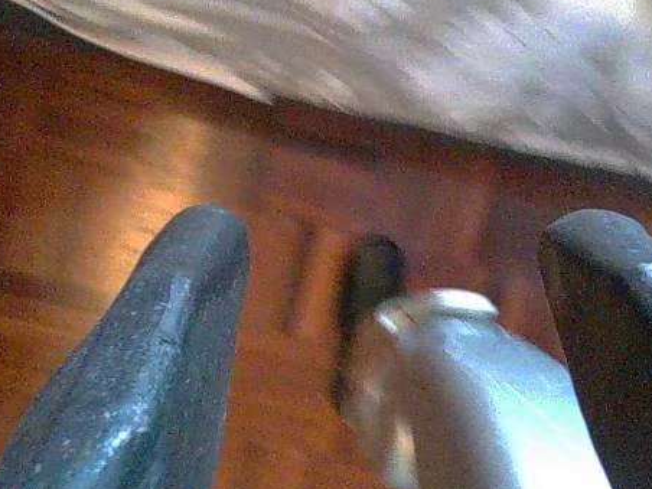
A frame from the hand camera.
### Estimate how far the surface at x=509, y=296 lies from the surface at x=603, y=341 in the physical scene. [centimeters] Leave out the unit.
62.5

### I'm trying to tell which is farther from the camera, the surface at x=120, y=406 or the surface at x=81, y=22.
surface at x=81, y=22

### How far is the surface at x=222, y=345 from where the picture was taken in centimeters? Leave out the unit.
8.5

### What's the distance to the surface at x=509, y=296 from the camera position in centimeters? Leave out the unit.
67.8

